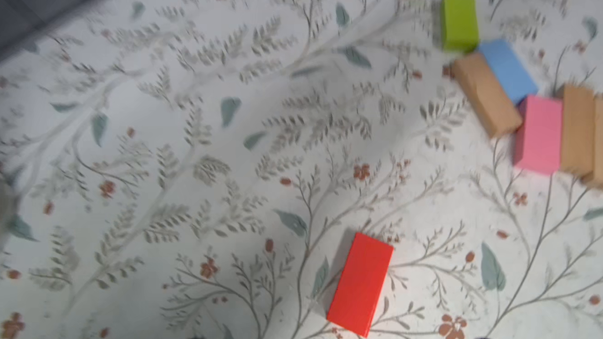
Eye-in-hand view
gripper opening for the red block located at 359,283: 2.8 cm
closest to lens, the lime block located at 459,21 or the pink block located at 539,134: the pink block
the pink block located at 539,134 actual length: 6.4 cm
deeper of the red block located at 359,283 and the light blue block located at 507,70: the light blue block
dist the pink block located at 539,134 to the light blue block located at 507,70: 6.2 cm
